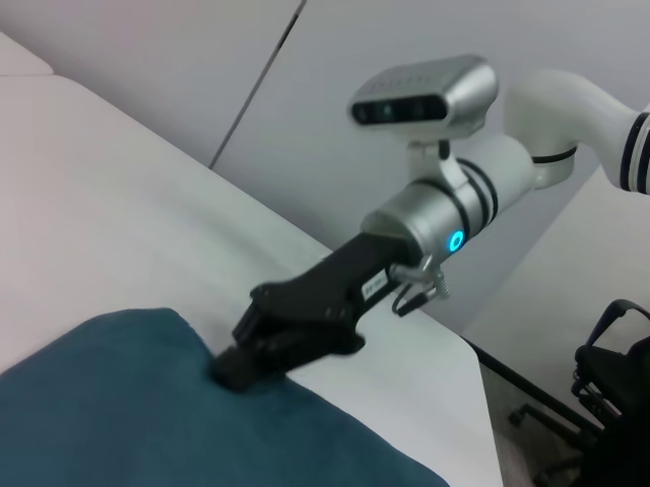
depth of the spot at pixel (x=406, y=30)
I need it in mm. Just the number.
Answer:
683
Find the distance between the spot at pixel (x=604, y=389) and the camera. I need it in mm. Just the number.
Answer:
2093
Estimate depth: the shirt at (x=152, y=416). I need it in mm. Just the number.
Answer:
320
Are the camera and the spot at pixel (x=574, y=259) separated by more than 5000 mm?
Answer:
Nope
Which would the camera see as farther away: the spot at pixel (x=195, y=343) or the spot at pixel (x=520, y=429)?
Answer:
spot at pixel (x=520, y=429)
